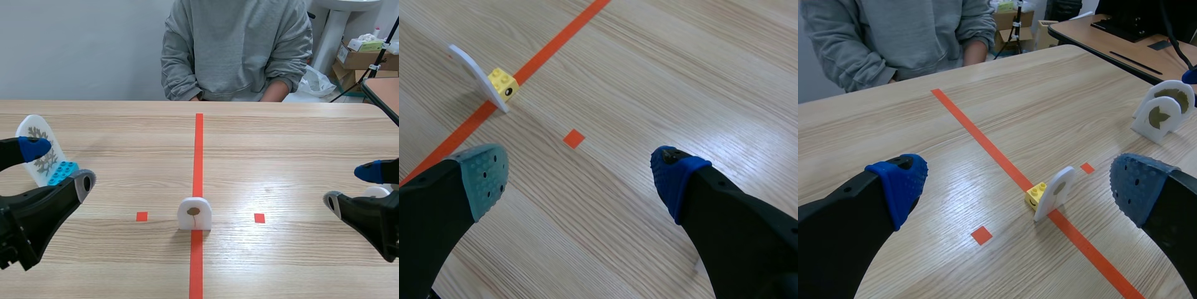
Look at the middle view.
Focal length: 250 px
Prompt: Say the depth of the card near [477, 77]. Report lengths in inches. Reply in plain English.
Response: The card near [477, 77] sits 10.0 inches from the camera.

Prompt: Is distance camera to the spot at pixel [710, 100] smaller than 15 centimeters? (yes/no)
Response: no

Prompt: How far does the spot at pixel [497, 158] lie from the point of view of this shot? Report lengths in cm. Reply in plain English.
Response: The z-distance from the camera to the spot at pixel [497, 158] is 11.4 centimeters.

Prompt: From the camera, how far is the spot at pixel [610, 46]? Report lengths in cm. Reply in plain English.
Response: From the lens, the spot at pixel [610, 46] is about 34.1 centimeters away.

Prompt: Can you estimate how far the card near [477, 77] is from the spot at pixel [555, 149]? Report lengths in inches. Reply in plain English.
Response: The spot at pixel [555, 149] and the card near [477, 77] are 4.5 inches apart.

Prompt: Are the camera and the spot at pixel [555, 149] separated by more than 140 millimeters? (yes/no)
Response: yes

